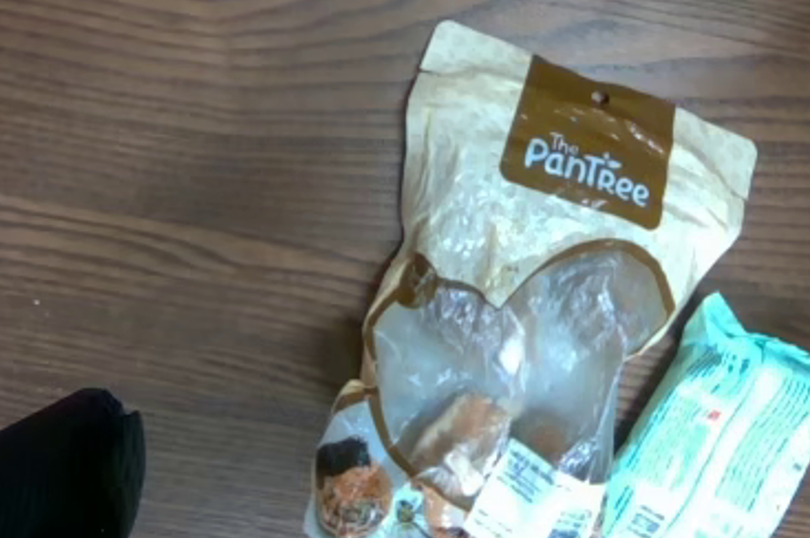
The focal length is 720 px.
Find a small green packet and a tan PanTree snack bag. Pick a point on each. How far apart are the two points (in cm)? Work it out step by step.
Small green packet: at (729, 431), depth ≈ 30.4 cm
Tan PanTree snack bag: at (577, 186), depth ≈ 28.6 cm
Gap in the image plane ≈ 12.4 cm
Depth gap = 30.4 − 28.6 = 1.8 cm
Straight-line distance = √(gap in the image plane² + depth gap²) = √(12.4² + 1.8²) = 12.5 cm
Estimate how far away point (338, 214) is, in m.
0.311
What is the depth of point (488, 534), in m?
0.284
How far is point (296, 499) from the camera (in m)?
0.312
